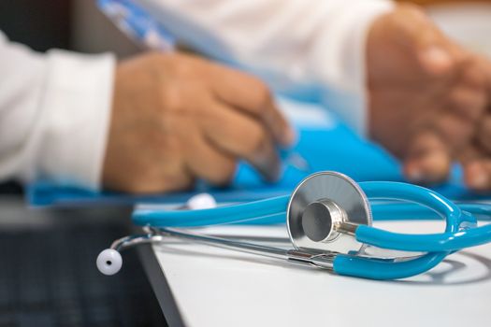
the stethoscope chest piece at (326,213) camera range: 0.53m
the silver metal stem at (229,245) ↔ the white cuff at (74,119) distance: 0.35m
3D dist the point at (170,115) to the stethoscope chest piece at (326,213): 0.41m
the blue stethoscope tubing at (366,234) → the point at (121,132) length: 0.42m
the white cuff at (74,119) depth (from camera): 0.88m
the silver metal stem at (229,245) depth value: 0.57m
